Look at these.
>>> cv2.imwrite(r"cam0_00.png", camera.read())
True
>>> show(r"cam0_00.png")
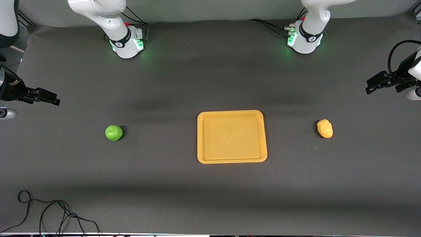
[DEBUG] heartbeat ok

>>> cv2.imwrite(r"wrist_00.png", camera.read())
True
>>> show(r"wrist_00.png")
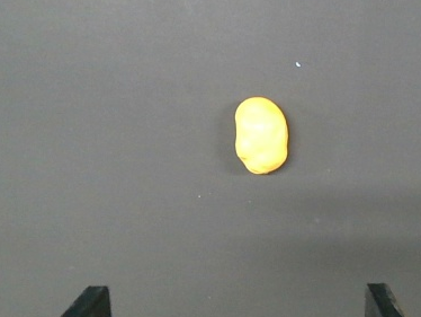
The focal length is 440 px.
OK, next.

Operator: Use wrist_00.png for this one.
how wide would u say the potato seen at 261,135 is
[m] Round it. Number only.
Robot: 0.06
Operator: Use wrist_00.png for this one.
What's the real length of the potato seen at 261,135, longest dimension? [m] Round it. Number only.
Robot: 0.09
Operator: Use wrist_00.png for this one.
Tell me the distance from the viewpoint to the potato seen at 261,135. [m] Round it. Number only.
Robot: 0.52
